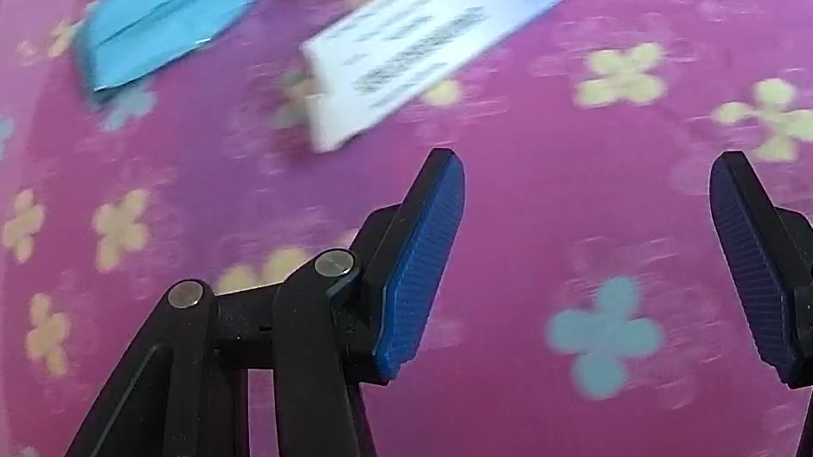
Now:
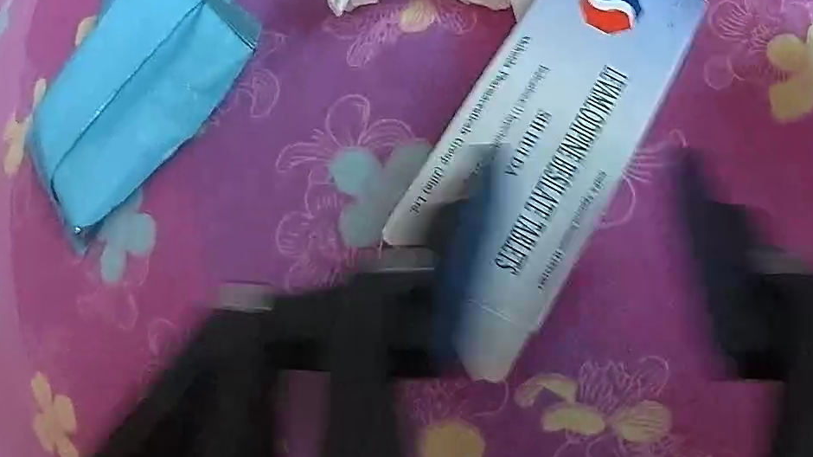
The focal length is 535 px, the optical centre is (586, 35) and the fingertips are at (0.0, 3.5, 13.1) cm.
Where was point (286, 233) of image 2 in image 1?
[239, 114]
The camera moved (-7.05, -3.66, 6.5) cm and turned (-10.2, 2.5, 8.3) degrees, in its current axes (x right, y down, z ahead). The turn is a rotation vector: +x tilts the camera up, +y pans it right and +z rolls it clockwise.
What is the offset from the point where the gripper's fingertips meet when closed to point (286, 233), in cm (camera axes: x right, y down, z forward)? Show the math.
In image 1: (239, 114)
Lens distortion: significant, but it mostly cancels in the depth
Corrected for the turn = (239, 114) rotated by (10.2, -2.5, -8.3) degrees = (220, 71)
Shift in y = 71 - 233 = -162 px
Pixels from centre = 71 - 35 = 36 px
Depth = (focal length * move down - pixels from centre * move ahead) / shift = (535 * (-3.66) - 36 * 6.5) / (-162) = (-1958.1 - 234) / (-162) = -2192.1 / (-162) = 13.5 cm
Right of the camera: about -9.1 cm
Down from the camera: about 6.0 cm
From the fingertips = (right, down, depth) - fingertips = (-9.1, 6.0, 13.5) - (0.0, 3.5, 13.1) = (-9.1, 2.5, 0.4) cm
Between the fingers? no
